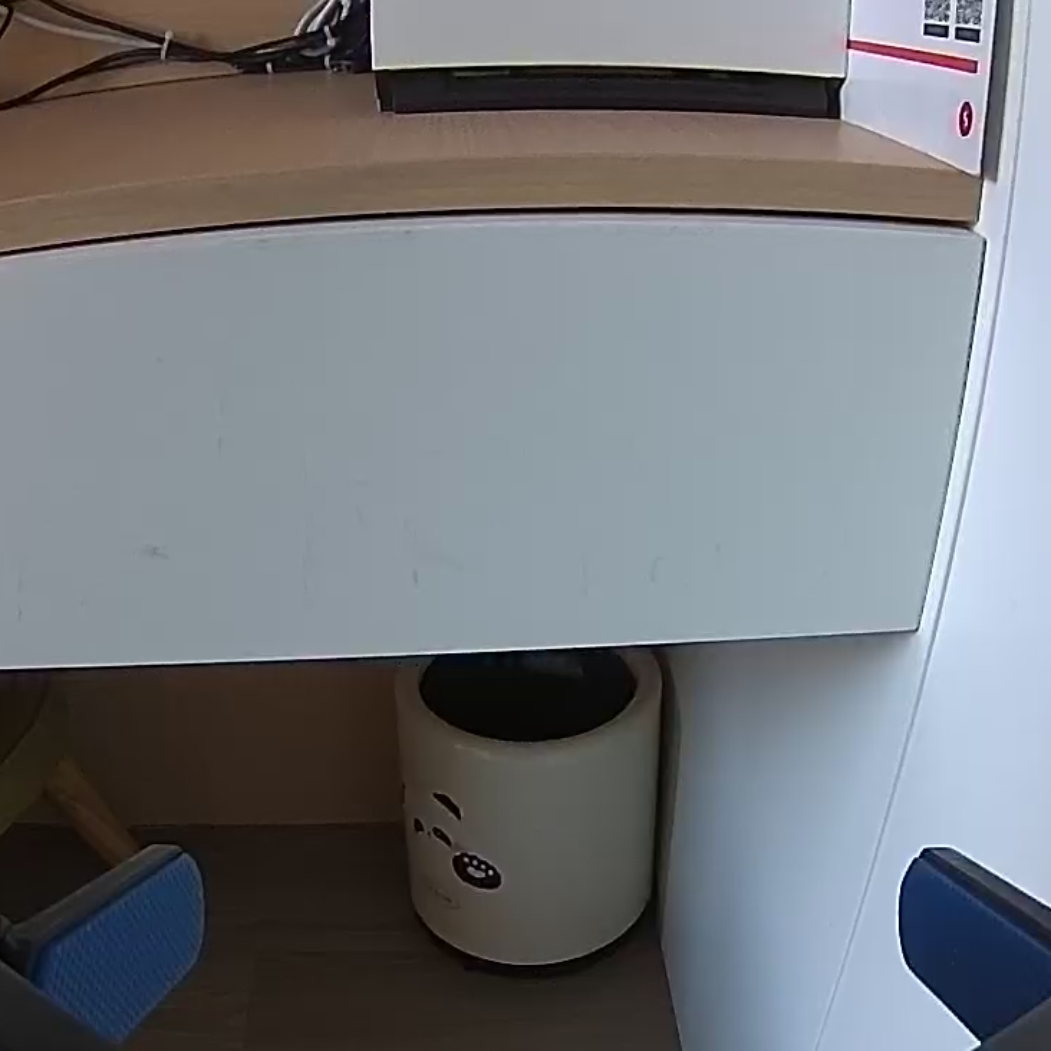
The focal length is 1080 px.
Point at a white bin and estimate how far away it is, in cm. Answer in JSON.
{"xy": [526, 809], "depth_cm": 90.6}
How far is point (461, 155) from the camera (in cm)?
31.6
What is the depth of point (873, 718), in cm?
46.6
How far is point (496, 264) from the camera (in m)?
0.325
